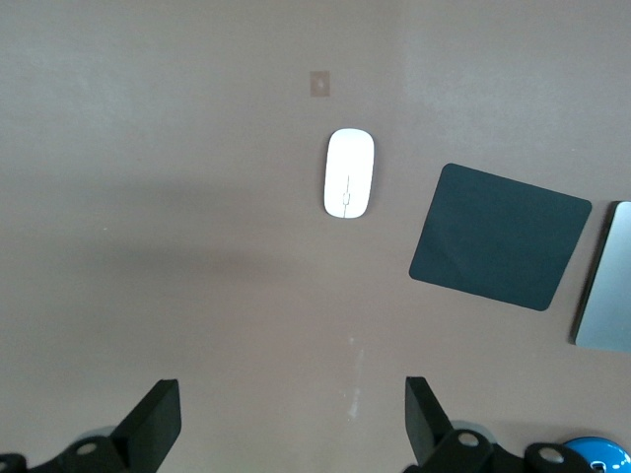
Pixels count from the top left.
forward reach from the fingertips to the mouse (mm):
323
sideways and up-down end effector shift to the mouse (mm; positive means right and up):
50, 153
